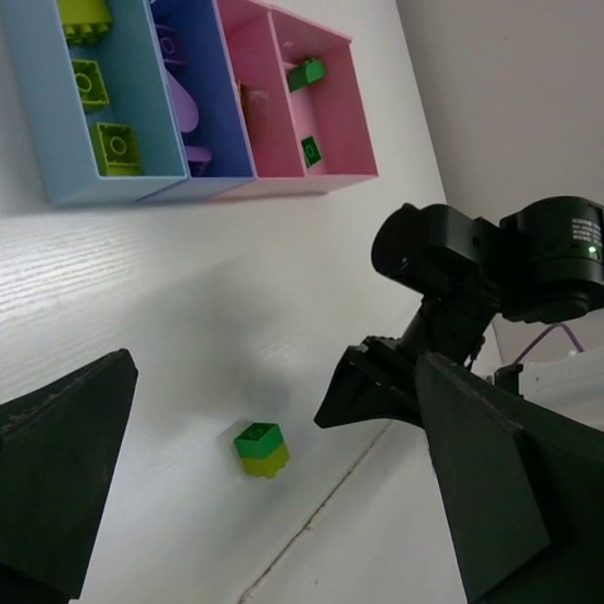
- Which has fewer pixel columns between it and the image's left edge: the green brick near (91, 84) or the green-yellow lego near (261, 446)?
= the green brick
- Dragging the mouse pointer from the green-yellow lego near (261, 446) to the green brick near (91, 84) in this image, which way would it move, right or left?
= left
